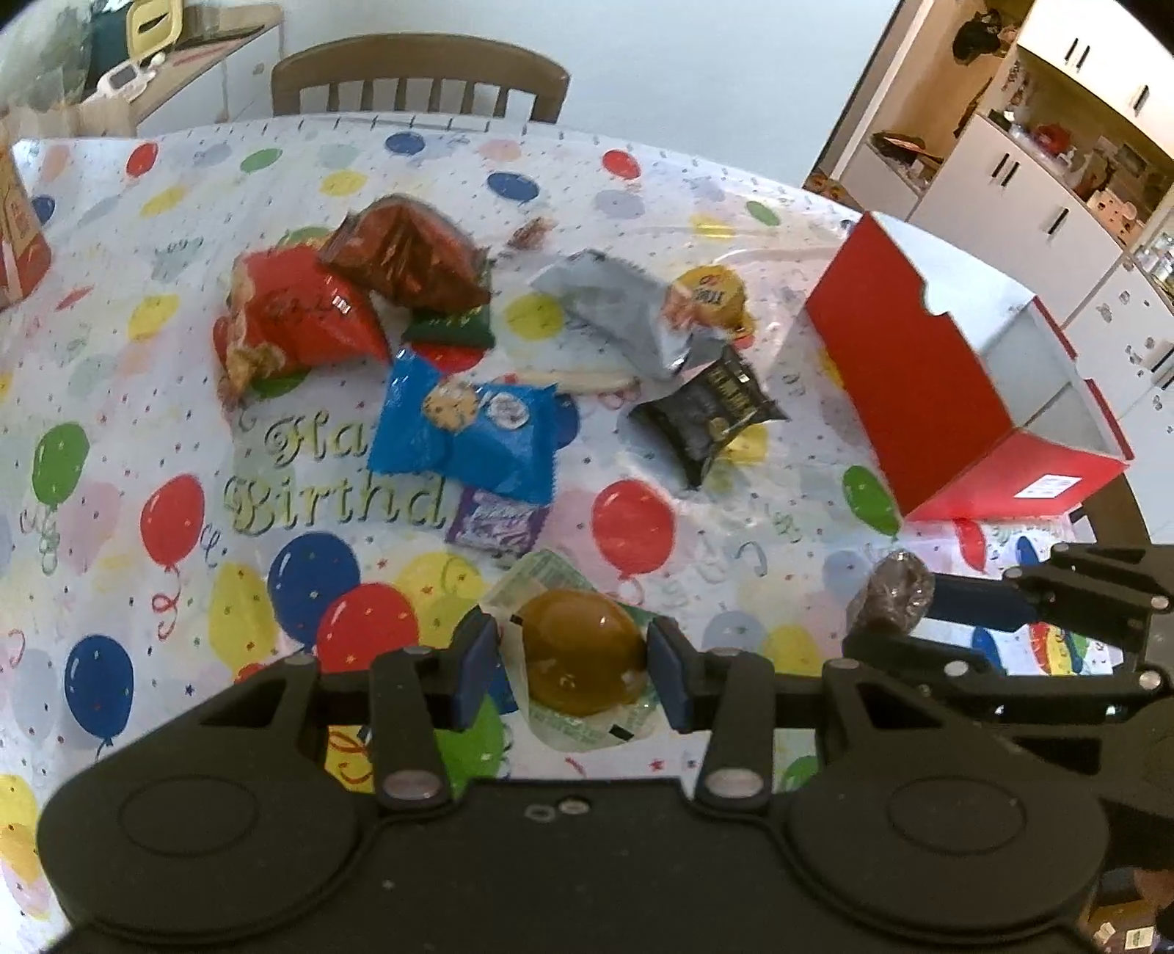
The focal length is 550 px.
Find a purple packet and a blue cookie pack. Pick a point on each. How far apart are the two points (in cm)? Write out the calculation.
Purple packet: at (500, 518), depth ~ 23.4 cm
Blue cookie pack: at (470, 426), depth ~ 22.9 cm
Gap in the image plane ~ 4.1 cm
Depth gap = 23.4 - 22.9 = 0.5 cm
Straight-line distance = sqrt(gap in the image plane**2 + depth gap**2) = sqrt(4.1**2 + 0.5**2) = 4.1 cm
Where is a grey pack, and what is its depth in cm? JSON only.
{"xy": [624, 309], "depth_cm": 29.4}
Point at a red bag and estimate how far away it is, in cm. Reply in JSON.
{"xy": [294, 316], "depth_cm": 22.4}
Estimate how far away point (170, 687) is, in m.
0.168
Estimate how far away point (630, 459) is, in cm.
27.8
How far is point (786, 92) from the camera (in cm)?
91.7
